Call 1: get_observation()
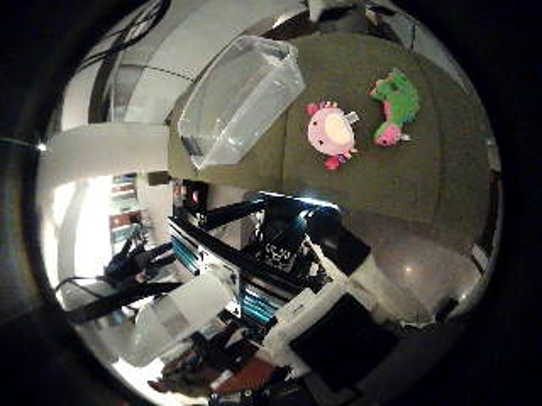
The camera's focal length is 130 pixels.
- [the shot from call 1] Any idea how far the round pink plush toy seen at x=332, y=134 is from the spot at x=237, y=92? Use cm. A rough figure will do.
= 49
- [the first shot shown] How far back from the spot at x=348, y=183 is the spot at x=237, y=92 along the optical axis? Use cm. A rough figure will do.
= 12
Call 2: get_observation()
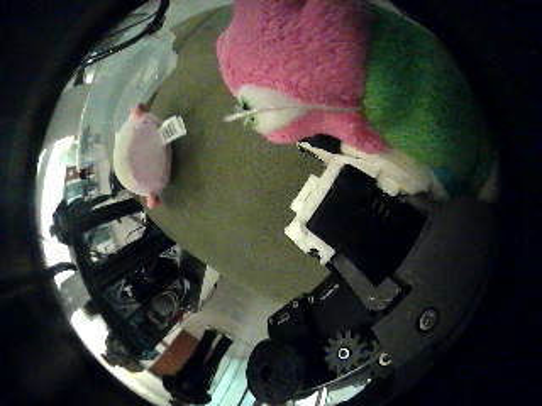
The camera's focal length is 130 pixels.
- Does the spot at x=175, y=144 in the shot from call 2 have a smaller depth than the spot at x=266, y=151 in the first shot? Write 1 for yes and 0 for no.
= 1
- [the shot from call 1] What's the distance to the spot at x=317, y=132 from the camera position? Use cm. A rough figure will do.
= 28
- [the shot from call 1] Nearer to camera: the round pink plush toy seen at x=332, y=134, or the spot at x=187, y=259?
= round pink plush toy seen at x=332, y=134
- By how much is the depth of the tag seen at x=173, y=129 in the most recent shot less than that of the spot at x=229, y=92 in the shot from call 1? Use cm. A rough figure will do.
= 32
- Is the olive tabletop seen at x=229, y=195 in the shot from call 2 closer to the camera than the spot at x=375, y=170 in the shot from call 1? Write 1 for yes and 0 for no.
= 1
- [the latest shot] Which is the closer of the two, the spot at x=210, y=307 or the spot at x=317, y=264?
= spot at x=317, y=264
